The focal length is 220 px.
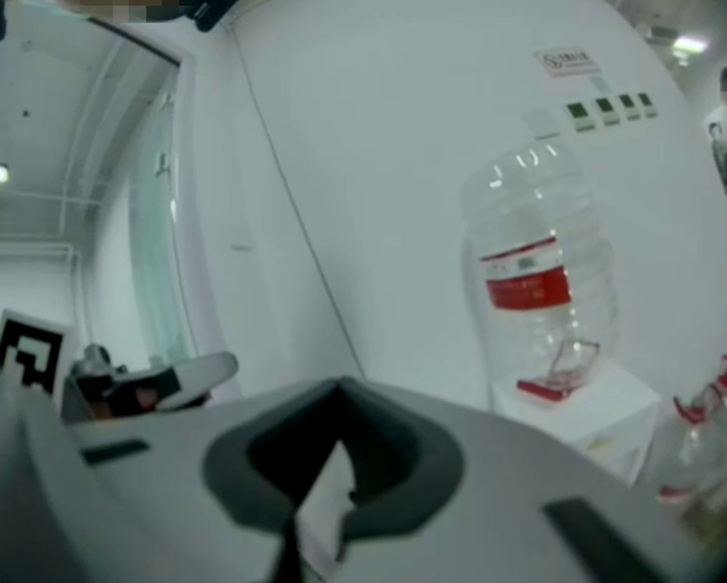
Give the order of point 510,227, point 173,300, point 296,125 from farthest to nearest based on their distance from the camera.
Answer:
point 296,125
point 173,300
point 510,227

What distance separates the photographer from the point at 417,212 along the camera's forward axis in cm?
52.2

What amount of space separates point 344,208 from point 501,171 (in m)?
0.398

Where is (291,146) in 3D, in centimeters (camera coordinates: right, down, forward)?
(-22.9, -47.7, 59.7)

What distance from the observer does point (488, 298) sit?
500mm

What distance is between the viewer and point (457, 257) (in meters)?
0.509

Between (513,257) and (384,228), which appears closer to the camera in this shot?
(513,257)

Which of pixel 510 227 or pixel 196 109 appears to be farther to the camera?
pixel 196 109

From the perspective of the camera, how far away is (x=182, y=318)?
17.19 inches

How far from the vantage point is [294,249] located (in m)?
0.633

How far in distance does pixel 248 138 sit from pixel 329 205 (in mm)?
487

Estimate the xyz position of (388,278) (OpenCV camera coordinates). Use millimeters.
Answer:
(65, -33, 562)

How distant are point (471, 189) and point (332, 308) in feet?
1.483

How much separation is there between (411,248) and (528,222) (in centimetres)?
29.2

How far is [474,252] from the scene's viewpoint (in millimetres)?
497

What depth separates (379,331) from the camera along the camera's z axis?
58.5 centimetres

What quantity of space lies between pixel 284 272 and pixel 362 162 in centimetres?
40.8

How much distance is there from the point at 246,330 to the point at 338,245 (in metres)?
0.369

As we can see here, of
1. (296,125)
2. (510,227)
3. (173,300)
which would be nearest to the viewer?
(510,227)

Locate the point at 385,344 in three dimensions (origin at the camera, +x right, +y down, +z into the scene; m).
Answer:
(0.061, 0.144, 0.584)

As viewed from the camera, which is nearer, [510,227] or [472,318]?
[510,227]

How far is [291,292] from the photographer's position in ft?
2.136

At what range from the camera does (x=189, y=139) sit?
0.462m
